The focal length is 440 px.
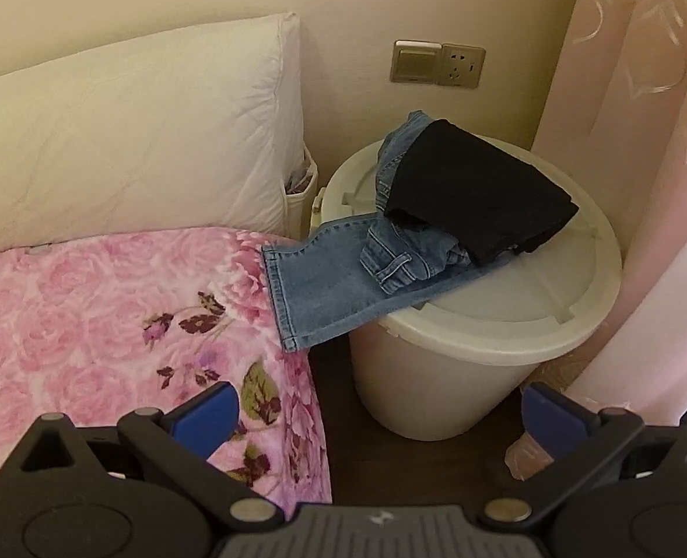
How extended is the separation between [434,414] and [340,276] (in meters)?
0.417

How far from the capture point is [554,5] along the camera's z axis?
63.8 cm

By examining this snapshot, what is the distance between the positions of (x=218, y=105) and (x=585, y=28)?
0.614m

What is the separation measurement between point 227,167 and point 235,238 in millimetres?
110

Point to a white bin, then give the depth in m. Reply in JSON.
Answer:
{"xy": [507, 317], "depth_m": 0.546}

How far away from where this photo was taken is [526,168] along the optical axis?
57.8 cm

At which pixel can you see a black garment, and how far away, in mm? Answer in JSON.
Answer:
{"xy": [477, 195], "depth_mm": 545}

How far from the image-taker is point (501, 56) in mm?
730

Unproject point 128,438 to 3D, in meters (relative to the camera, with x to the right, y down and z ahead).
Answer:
(-0.048, 0.035, 0.083)

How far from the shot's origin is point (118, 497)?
0.060 metres

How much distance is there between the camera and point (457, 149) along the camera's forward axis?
0.606 metres

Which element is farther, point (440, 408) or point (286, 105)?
point (440, 408)

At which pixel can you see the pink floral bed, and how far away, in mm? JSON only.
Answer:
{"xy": [69, 329], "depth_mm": 558}

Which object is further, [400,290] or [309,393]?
[309,393]

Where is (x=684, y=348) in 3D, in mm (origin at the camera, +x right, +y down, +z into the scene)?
(442, 91, 434)

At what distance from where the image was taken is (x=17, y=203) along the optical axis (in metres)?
0.593

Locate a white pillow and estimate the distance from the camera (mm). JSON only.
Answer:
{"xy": [98, 130], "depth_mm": 555}

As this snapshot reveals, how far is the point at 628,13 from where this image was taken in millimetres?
473

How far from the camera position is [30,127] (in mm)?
521

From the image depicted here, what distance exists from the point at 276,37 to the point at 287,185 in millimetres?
266

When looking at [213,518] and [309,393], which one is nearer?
[213,518]
